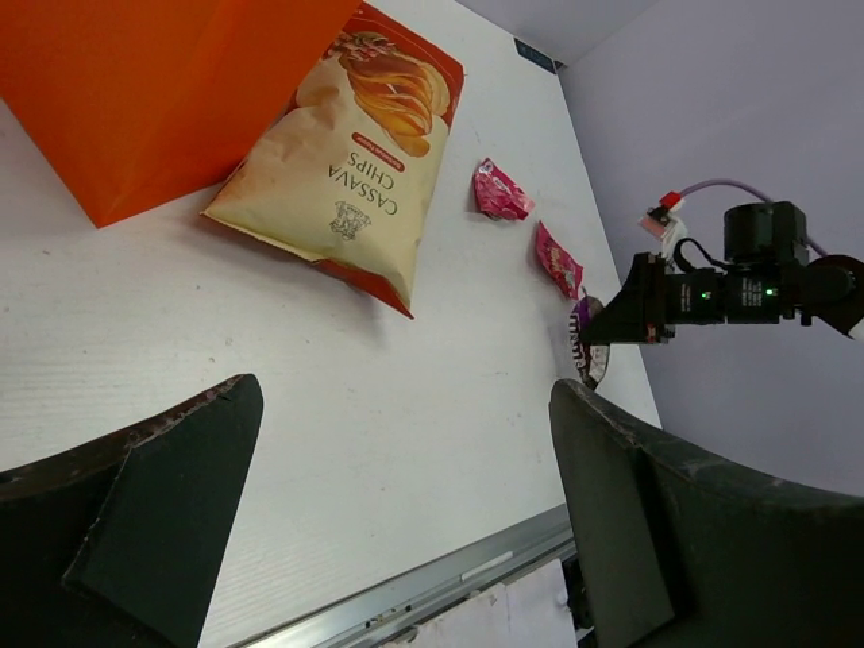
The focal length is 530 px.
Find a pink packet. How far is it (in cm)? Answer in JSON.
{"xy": [500, 195], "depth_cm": 65.0}
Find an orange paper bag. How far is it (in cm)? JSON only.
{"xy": [142, 97], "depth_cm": 25.6}
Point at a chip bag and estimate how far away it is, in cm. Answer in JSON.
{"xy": [334, 188], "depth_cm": 40.2}
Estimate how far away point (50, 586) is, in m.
0.068
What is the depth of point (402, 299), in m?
0.461
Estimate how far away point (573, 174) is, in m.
0.847
